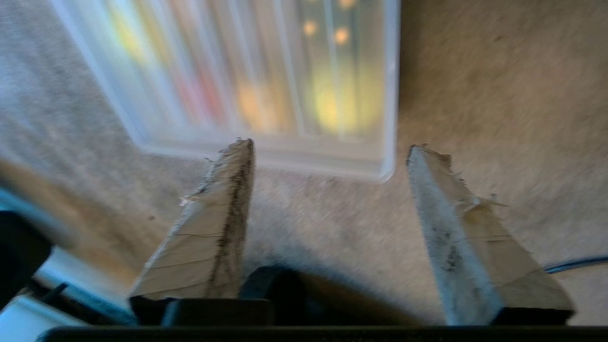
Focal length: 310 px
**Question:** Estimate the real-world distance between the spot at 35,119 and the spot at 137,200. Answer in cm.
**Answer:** 23.5 centimeters

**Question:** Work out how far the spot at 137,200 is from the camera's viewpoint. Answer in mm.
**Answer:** 618 millimeters

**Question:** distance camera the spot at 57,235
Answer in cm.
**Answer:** 101.1 centimeters

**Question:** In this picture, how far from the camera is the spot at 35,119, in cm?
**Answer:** 57.4 centimeters

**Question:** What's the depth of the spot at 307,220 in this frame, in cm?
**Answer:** 44.2 centimeters

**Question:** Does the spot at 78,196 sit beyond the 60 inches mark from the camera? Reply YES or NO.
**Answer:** NO

